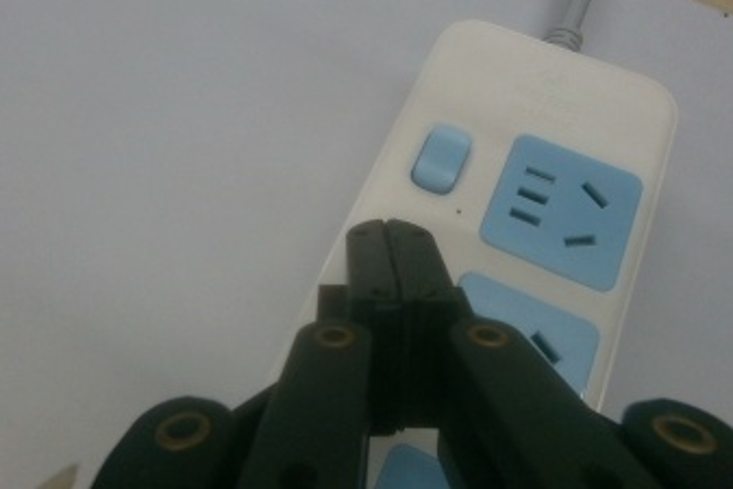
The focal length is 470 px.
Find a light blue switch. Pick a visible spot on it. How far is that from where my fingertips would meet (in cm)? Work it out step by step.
Where the fingertips would meet: at (380, 255), depth: about 11.2 cm
Light blue switch: at (438, 166), depth: about 12.7 cm
Forward = object depth - fingertip depth = 12.7 - 11.2 = 1.5 cm
Right of the fingertips: about 1.7 cm
Down from the fingertips: about -2.3 cm
Total distance = sqrt(forward^2 + right^2 + down^2) = sqrt(1.5^2 + 1.7^2 + (-2.3)^2) = 3.2 cm
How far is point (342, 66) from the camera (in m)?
0.176
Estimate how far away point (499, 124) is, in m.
0.132
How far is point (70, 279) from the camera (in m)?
0.149
